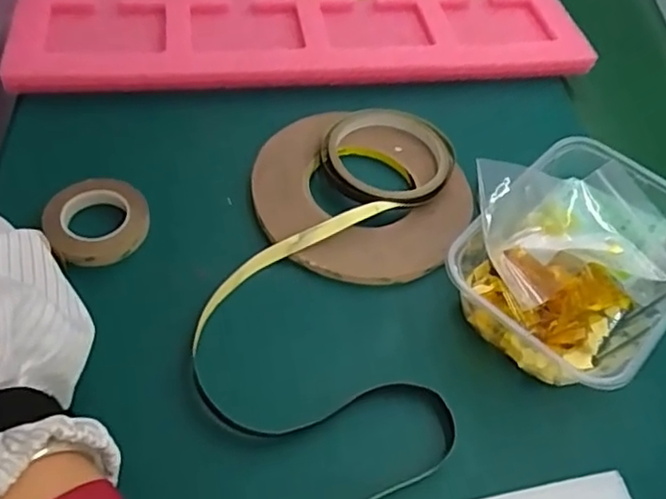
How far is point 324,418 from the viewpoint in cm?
34.6

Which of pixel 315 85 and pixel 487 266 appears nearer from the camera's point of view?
pixel 487 266

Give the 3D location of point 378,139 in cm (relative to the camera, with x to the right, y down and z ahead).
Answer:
(3.5, -8.4, 46.6)

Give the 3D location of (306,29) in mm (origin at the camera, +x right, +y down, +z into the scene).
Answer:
(-24, -195, 535)

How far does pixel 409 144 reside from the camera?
46.5cm

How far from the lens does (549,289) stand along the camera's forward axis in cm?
37.3

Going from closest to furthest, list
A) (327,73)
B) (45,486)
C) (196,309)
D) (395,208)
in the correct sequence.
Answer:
(45,486), (196,309), (395,208), (327,73)

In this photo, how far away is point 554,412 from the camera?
37.1 cm

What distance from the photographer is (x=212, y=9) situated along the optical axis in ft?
1.784

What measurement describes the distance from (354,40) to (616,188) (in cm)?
24.8

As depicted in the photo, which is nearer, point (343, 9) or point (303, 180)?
point (303, 180)

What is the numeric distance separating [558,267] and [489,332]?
56 mm

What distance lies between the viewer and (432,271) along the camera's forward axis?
411mm

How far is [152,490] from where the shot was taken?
32.8 centimetres

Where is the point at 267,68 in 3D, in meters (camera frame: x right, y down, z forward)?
(-0.053, -0.146, 0.489)

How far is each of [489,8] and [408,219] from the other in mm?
278

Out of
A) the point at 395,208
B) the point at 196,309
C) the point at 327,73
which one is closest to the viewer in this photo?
the point at 196,309

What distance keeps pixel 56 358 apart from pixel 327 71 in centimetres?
31.3

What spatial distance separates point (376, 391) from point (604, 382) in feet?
0.384

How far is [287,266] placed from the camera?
40.1 cm

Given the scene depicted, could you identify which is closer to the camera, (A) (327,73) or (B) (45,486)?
(B) (45,486)

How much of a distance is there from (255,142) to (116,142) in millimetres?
108

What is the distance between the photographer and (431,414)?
351 mm
